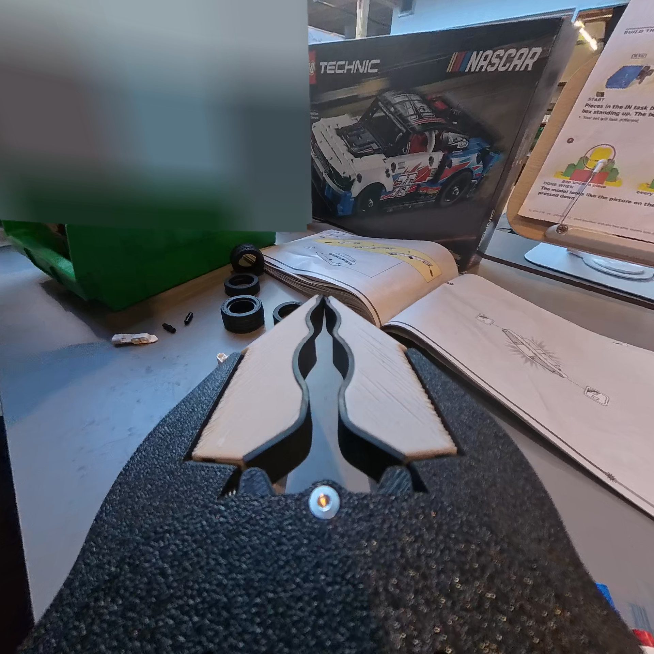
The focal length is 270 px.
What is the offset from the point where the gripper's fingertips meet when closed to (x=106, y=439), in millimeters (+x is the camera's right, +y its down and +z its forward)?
(-155, 93, 40)

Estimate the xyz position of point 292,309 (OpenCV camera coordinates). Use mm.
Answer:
(-39, -20, 314)

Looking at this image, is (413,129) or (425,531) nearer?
(425,531)

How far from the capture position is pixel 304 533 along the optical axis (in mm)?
47

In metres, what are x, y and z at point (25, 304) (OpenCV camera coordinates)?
(-0.349, -0.026, 0.317)

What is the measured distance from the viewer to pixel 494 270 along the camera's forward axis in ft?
1.411

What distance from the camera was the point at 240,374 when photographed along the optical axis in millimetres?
86

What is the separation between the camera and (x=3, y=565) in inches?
8.54

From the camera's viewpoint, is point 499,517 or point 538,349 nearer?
point 499,517

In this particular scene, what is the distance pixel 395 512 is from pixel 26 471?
0.806ft

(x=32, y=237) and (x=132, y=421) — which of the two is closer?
(x=132, y=421)

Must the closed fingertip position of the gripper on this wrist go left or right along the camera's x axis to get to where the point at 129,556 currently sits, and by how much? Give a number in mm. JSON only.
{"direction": "left", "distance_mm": 32}

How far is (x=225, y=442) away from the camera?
0.218ft

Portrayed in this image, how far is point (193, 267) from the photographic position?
0.370m

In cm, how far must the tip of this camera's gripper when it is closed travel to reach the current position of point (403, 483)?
10.7

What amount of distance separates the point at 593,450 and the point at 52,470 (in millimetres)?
364

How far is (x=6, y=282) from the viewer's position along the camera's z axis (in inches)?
13.91

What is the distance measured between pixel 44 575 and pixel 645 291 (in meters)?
0.657

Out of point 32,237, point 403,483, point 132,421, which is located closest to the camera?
point 403,483

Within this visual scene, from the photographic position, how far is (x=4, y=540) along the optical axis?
0.757 feet

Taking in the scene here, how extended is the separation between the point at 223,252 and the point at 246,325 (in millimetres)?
169

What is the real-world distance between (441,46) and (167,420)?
465 millimetres

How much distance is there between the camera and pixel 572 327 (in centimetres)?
31.0

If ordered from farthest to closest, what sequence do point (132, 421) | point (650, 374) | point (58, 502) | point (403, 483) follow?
point (650, 374)
point (132, 421)
point (58, 502)
point (403, 483)

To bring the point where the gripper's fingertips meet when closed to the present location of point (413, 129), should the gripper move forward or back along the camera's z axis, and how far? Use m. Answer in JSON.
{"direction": "forward", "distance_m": 0.230}

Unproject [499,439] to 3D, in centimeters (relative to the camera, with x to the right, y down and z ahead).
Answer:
(4.3, 2.8, 6.8)

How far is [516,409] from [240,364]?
21.4 cm
